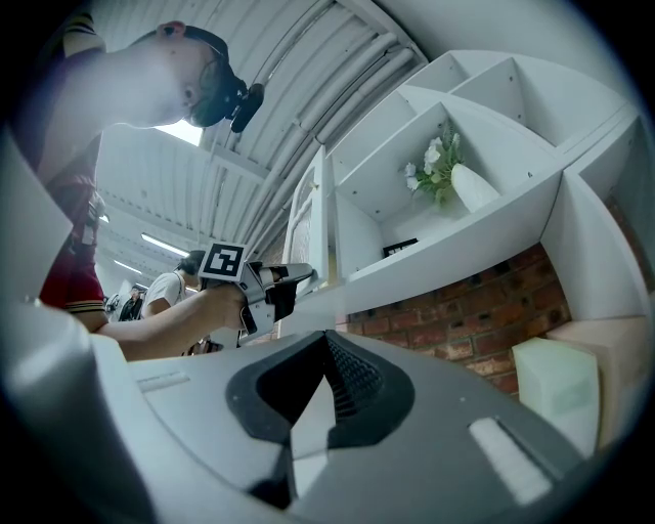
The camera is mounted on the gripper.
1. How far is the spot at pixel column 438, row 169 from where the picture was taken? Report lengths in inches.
Close to 11.7in.
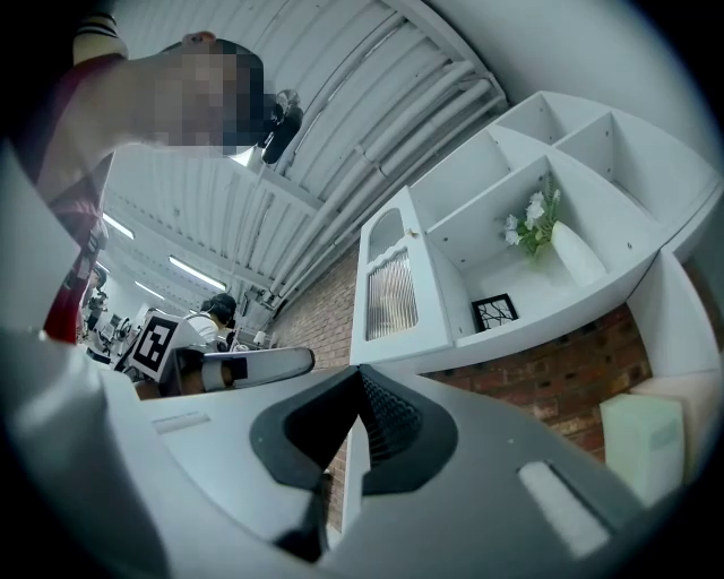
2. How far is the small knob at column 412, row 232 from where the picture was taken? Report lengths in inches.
Close to 18.5in.
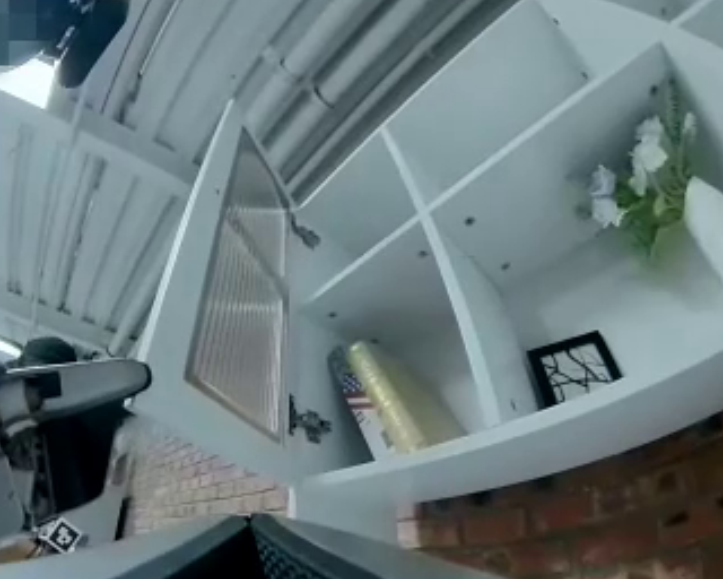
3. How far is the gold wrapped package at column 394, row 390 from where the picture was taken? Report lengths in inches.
Close to 18.9in.
